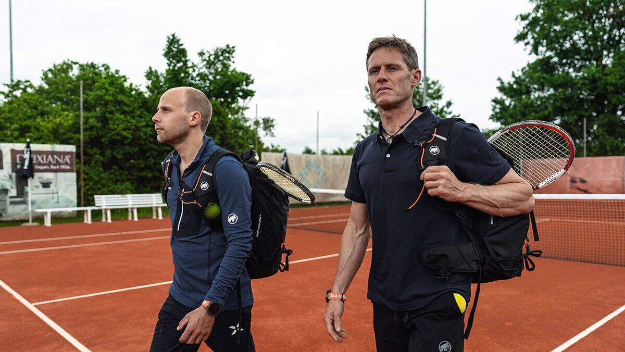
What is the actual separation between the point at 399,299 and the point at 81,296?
5.48 meters

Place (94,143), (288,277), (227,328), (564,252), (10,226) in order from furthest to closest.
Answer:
(94,143)
(10,226)
(564,252)
(288,277)
(227,328)

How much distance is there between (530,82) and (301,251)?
3132 cm

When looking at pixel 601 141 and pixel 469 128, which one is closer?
pixel 469 128

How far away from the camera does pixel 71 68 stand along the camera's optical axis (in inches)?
1463

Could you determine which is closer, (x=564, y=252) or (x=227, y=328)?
(x=227, y=328)

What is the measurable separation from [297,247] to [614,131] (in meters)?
31.2

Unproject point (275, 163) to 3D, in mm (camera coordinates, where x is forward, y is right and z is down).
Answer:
(19234, -1643, -571)

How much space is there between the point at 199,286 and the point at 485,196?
147cm

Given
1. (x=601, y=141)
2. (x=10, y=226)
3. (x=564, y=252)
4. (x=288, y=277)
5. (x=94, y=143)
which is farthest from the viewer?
(x=601, y=141)

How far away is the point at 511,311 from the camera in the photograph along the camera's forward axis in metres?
5.16

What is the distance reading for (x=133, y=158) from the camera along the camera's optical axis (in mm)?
17484

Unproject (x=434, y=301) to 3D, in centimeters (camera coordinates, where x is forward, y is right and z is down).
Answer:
(182, 52, 53)

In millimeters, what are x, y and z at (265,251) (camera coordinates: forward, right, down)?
(2381, -261, 417)

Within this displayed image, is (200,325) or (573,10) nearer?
(200,325)

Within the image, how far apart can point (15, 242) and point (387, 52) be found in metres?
11.7

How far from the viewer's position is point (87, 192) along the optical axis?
15.8m

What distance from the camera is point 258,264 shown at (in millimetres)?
2379

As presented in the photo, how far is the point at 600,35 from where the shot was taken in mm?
32375

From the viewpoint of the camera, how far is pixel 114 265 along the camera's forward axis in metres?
7.96

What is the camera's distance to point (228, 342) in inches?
88.5

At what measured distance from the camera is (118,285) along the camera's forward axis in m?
6.50

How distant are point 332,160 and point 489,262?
2033 cm
